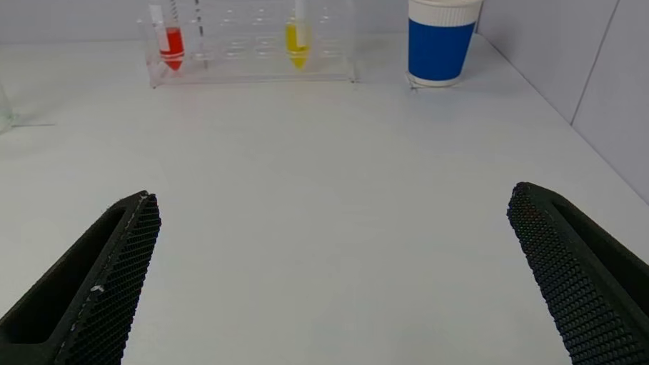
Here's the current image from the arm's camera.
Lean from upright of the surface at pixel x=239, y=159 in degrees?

90

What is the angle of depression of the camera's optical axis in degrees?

34

